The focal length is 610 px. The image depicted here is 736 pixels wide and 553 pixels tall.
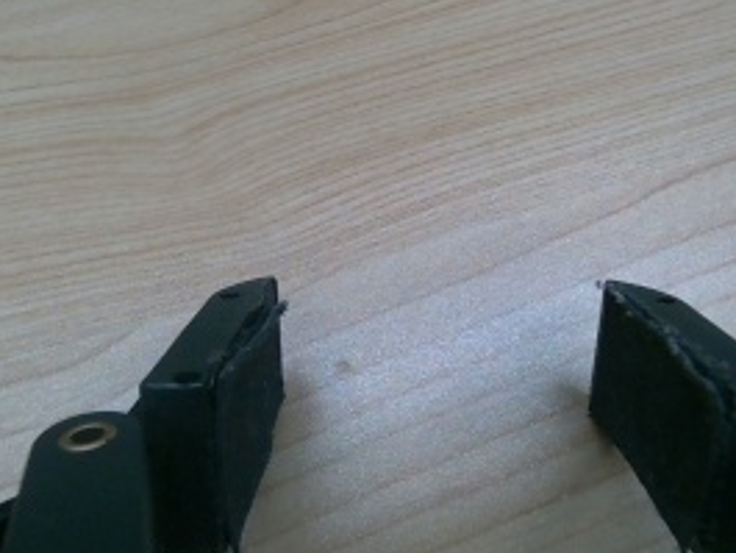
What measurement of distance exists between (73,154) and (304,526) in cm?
9.9

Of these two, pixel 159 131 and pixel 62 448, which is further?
pixel 159 131

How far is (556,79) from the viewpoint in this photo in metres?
0.15

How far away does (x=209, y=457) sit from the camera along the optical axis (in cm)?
6.8

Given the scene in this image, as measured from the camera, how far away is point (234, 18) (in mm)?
165

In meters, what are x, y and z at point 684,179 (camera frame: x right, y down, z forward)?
(0.070, -0.022, 0.133)

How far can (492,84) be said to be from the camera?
0.492 feet

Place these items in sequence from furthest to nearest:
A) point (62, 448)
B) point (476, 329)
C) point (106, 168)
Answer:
point (106, 168), point (476, 329), point (62, 448)

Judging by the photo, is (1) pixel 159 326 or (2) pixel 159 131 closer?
(1) pixel 159 326

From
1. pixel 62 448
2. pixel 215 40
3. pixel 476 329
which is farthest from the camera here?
pixel 215 40

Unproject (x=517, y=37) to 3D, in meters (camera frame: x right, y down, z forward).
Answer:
(0.040, -0.063, 0.159)

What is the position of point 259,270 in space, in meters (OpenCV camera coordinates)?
(-0.022, -0.001, 0.123)

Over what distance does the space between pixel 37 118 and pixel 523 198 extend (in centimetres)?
11.6

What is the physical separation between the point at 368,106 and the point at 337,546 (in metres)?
0.10

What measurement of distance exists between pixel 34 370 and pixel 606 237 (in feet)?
0.38

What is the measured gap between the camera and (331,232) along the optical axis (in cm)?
12.7

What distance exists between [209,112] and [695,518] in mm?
128

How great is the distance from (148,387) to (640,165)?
11.6cm

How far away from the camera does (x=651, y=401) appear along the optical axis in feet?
0.25

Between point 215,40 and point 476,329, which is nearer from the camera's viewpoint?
point 476,329

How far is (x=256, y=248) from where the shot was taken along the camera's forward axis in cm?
12.5

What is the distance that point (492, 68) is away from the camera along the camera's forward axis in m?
0.15

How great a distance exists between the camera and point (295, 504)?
0.323 feet
